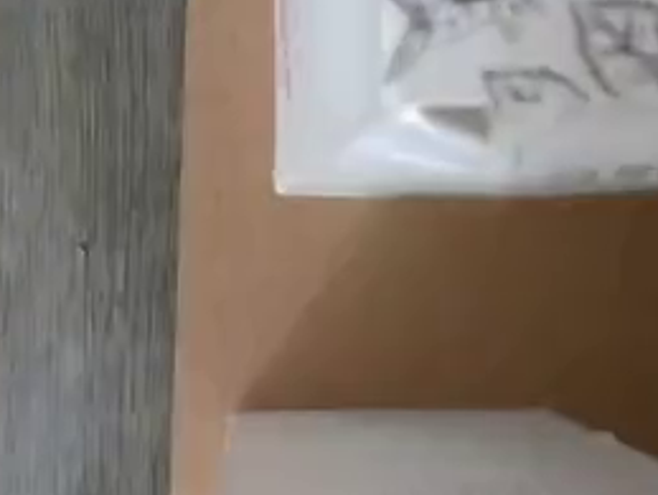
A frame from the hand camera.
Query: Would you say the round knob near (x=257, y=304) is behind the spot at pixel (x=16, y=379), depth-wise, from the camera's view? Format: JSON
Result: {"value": null}
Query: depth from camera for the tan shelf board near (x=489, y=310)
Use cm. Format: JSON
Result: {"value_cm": 31.2}
